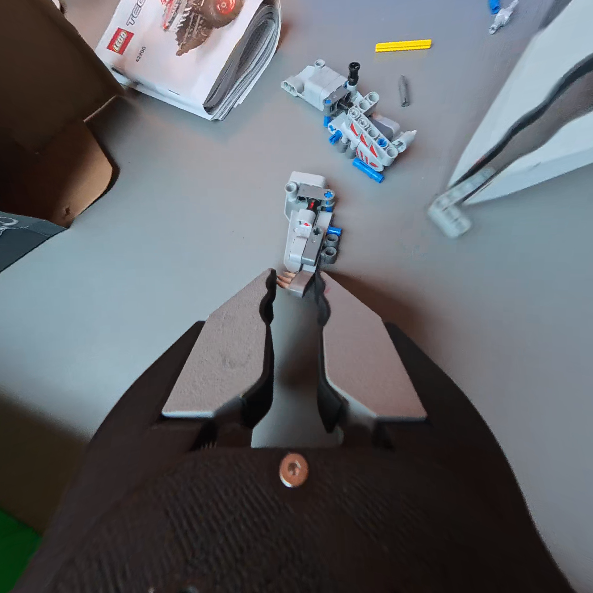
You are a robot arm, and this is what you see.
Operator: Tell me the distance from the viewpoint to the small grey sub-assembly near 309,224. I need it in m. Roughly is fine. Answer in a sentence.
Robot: From where the picture was taken, the small grey sub-assembly near 309,224 is about 0.15 meters away.
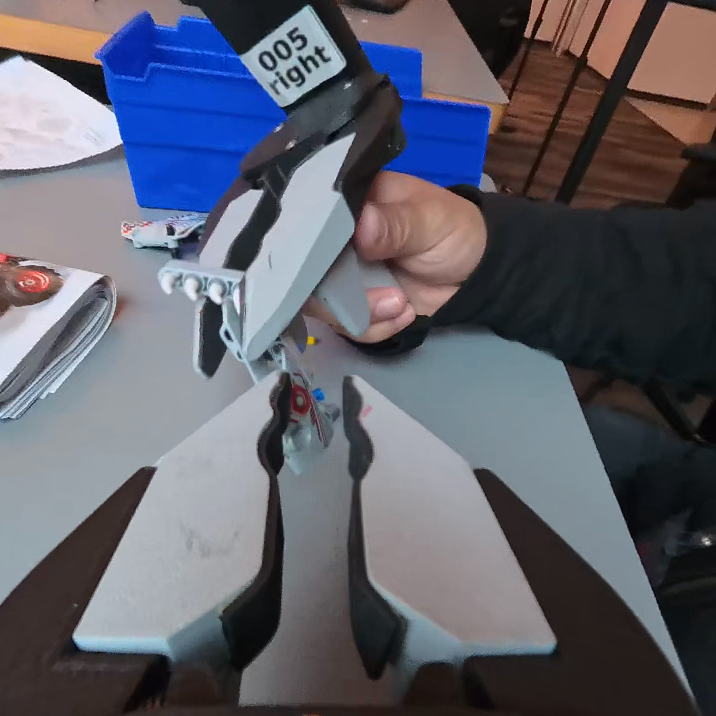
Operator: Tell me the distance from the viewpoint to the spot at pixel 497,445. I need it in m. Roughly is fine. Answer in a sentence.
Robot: From where the picture was taken, the spot at pixel 497,445 is about 0.26 meters away.
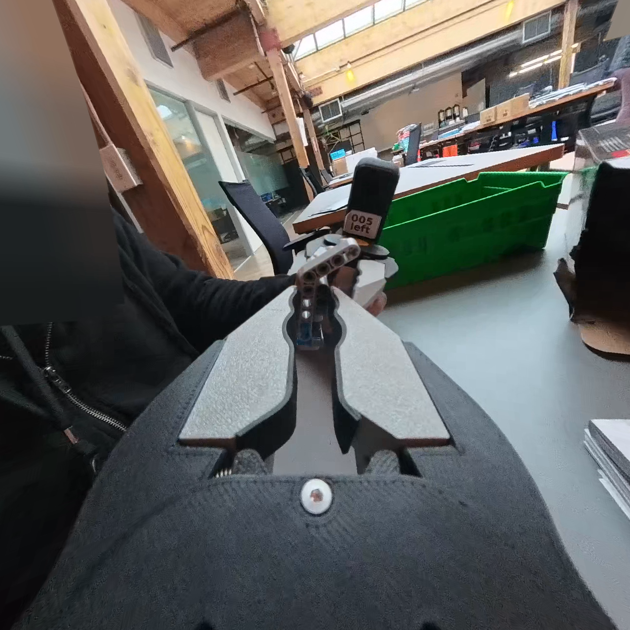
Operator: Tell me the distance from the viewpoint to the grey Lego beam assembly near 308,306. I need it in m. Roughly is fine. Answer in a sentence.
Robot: From where the picture was taken, the grey Lego beam assembly near 308,306 is about 0.14 meters away.
